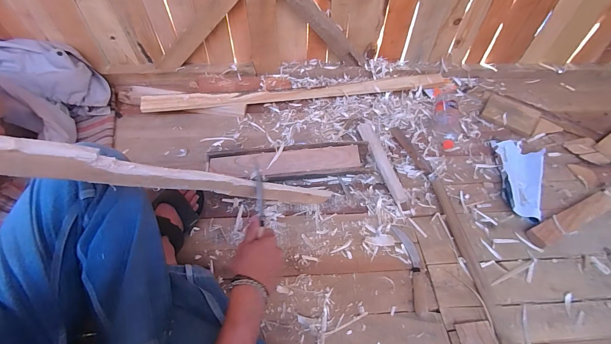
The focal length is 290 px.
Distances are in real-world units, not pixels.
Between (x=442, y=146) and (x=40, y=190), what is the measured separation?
927mm

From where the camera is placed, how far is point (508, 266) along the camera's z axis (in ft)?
2.245

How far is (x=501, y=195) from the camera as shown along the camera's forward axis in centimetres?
78.7

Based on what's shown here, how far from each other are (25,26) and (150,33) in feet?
1.177

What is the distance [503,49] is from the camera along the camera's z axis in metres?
1.042

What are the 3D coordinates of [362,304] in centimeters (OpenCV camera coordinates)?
(12.0, 27.9, 61.1)

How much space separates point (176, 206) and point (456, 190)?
2.329ft

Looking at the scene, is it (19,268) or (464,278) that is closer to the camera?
(19,268)

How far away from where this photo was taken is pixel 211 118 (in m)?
0.871

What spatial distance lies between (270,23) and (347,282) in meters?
0.751

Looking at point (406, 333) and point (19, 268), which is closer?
point (19, 268)

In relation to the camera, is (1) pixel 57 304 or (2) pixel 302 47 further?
(2) pixel 302 47

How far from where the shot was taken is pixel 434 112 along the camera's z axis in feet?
3.147

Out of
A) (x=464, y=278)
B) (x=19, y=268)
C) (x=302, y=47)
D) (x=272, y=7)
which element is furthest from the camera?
(x=302, y=47)

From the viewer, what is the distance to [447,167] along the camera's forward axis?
0.824m

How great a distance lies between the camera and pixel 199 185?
43.6cm

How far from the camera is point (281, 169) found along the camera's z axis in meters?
0.732

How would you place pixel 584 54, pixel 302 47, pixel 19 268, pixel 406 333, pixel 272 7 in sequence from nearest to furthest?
pixel 19 268
pixel 406 333
pixel 272 7
pixel 302 47
pixel 584 54

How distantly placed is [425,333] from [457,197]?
36.0 centimetres

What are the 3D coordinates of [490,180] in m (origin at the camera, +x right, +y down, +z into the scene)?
(0.513, 0.024, 0.818)

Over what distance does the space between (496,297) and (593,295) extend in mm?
222

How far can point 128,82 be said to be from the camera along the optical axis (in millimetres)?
925

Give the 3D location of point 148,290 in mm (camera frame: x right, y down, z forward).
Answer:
(-260, 195, 468)
